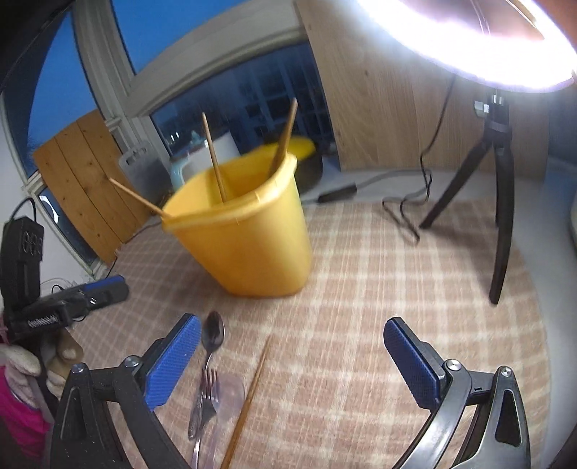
* **which nearer point <141, 343> or point <278, 133>:** Point <141, 343>
* **depth reading for point <277, 292>:** 25.7 centimeters
* **point <363, 328> or point <398, 128> farther away:** Point <398, 128>
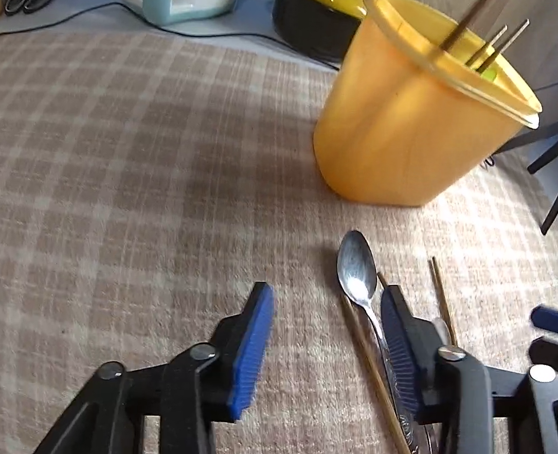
* **which nearer point <195, 255> or point <514, 290>:** Point <195, 255>
* **depth reading for point <261, 320>:** 10.2 centimeters
* **point <524, 297> or point <291, 298> farther away:** Point <524, 297>
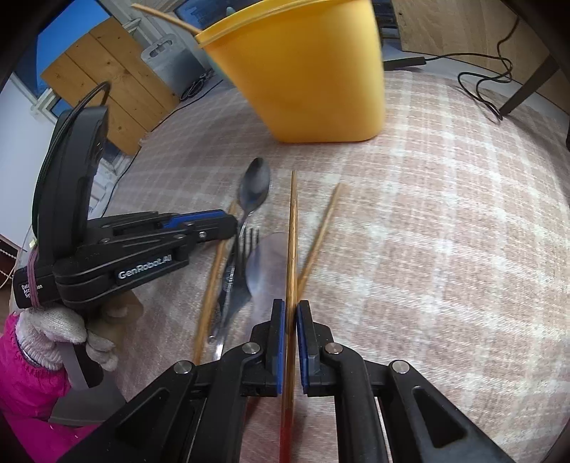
* **which nearer point <334, 157> or point <388, 208>:** Point <388, 208>
* **depth reading for point <197, 115>:** 36.2 centimeters
* **point <379, 150> or point <461, 244> farther away:** Point <379, 150>
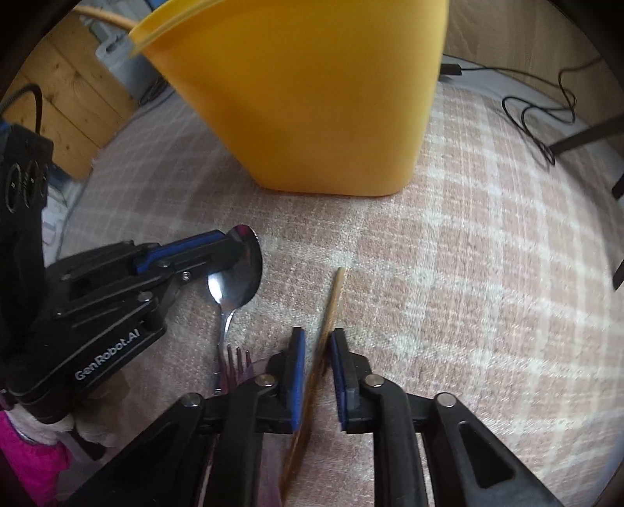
* **which nearer point <315, 118> or point <456, 340>:** Point <315, 118>
* **depth reading for point <412, 349>:** 11.6 centimeters
* **point <385, 112> or point <311, 406> farther away:** Point <311, 406>
